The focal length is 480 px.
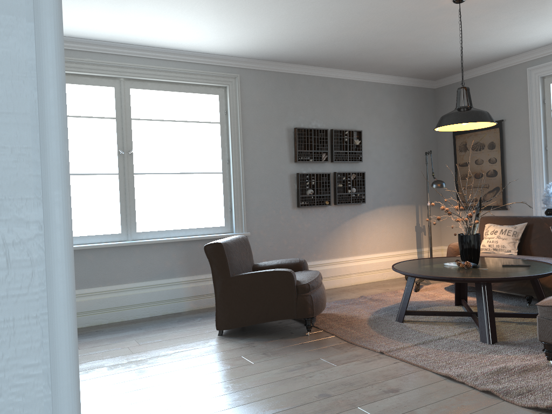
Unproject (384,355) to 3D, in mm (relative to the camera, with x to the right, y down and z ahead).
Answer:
(756, 1055, 3328)

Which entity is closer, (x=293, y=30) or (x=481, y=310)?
(x=481, y=310)

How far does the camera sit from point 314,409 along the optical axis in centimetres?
252

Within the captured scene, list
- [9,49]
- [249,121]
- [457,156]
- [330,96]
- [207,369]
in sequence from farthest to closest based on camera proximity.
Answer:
[457,156], [330,96], [249,121], [207,369], [9,49]

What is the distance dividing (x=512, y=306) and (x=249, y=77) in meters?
3.65

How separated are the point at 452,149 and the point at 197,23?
13.5 feet

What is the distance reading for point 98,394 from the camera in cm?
285

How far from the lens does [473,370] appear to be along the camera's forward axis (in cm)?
291

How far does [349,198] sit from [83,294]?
3.29m

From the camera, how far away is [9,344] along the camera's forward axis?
0.65 ft

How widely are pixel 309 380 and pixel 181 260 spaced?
8.18 feet

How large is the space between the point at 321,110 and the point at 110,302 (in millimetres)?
3314

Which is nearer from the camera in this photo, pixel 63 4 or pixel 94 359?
pixel 94 359

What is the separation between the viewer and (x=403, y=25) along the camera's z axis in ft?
15.0

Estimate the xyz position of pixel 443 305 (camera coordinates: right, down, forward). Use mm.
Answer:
(1632, 991, 4646)

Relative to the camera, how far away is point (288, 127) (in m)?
5.73

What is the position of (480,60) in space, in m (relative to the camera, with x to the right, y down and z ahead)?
(2.52, -1.77, 5.89)

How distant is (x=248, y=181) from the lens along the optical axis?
5462 mm

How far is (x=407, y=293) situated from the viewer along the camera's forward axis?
163 inches

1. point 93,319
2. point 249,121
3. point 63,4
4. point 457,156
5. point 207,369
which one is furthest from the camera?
point 457,156

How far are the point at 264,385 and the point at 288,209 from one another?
302 centimetres

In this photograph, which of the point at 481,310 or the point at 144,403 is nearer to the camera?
the point at 144,403

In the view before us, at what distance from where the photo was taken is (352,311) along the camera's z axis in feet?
15.0
